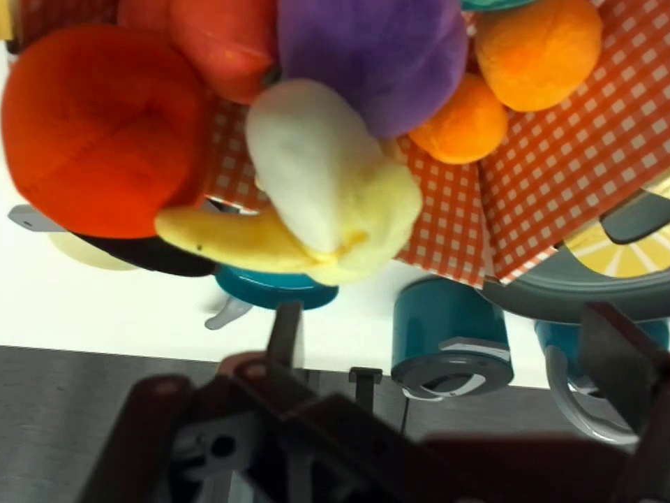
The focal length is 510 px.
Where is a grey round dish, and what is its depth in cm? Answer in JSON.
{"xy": [547, 295], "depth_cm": 48.8}
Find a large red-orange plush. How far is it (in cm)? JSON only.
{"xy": [106, 114], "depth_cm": 17.9}
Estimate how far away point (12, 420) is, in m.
1.163
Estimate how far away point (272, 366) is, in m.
0.117
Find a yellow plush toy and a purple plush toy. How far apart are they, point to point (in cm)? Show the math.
Yellow plush toy: pixel (333, 229), depth ≈ 17.7 cm
Purple plush toy: pixel (380, 47), depth ≈ 17.2 cm
Difference across the image ≈ 6.3 cm
Depth difference = 17.7 - 17.2 = 0.5 cm
Straight-line distance = sqrt(difference across the image^2 + depth difference^2) = sqrt(6.3^2 + 0.5^2) = 6.3 cm
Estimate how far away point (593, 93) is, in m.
0.254
